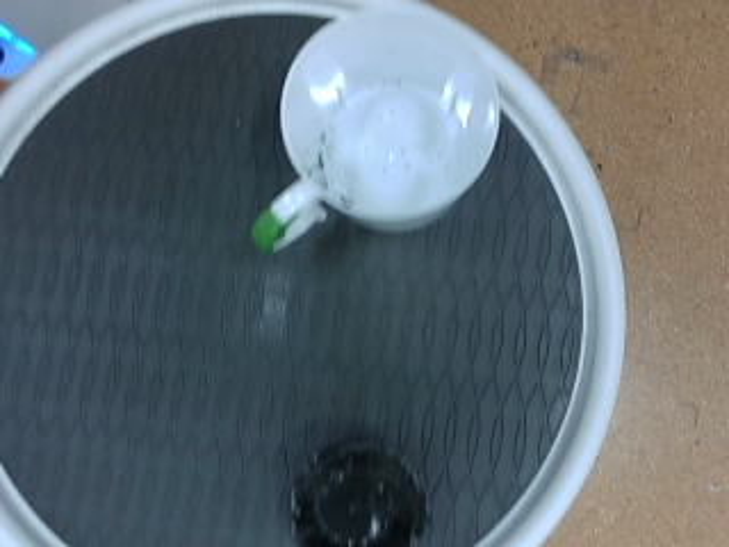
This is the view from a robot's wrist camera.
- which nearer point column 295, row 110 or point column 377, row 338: point column 295, row 110
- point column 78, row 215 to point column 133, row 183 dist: 3 centimeters
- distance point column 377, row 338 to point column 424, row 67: 12 centimeters
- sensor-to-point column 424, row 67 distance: 27 centimeters
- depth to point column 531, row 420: 30 centimeters
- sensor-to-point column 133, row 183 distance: 31 centimeters
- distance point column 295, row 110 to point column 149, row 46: 11 centimeters
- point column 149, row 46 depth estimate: 31 centimeters
